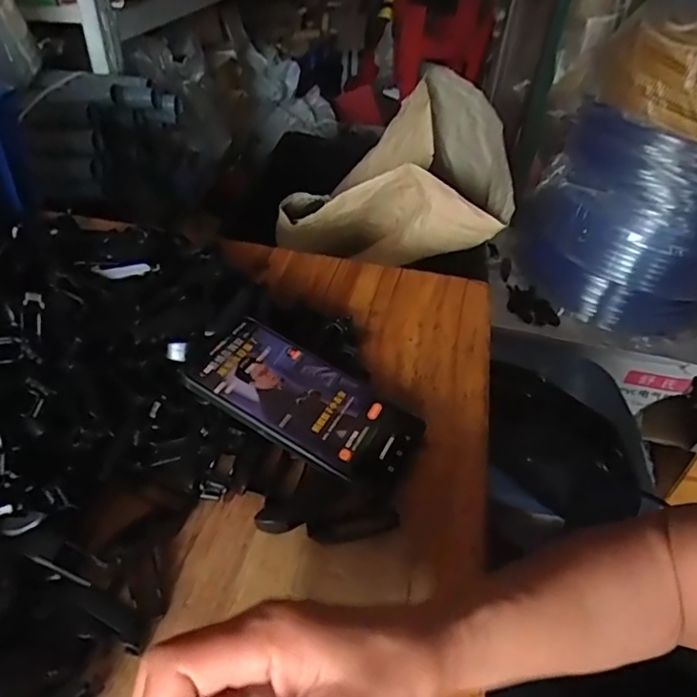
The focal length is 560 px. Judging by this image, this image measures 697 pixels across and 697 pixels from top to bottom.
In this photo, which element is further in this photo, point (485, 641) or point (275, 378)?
point (275, 378)

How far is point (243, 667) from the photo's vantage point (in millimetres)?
198

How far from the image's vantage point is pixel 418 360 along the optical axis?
468 mm

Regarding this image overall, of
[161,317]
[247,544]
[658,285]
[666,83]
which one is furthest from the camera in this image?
[658,285]

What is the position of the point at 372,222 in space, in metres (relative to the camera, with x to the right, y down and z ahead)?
(0.038, -0.196, 0.874)

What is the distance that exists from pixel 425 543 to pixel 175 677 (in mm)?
190

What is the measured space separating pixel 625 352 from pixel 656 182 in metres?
0.272

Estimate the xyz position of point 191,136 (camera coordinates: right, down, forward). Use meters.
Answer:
(-0.308, -0.417, 1.096)

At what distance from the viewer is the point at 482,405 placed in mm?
446

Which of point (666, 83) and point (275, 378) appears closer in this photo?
point (275, 378)

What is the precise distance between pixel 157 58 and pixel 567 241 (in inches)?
32.10

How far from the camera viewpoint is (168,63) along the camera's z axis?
106.5cm

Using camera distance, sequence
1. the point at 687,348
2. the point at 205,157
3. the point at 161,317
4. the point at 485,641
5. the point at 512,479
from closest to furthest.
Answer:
the point at 485,641
the point at 161,317
the point at 512,479
the point at 687,348
the point at 205,157

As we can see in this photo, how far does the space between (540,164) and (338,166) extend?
486 mm

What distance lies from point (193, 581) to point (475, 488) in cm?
18.9

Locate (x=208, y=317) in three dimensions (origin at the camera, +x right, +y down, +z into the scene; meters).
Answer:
(-0.109, -0.024, 0.435)

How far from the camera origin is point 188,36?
109.3cm

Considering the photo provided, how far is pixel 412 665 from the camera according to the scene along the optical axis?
0.211 m

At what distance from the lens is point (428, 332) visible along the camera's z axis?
49.9 centimetres

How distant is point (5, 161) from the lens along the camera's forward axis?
55.3cm

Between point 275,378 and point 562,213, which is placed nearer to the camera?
point 275,378

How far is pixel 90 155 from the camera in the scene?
74.0 cm

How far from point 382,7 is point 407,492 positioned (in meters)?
2.221
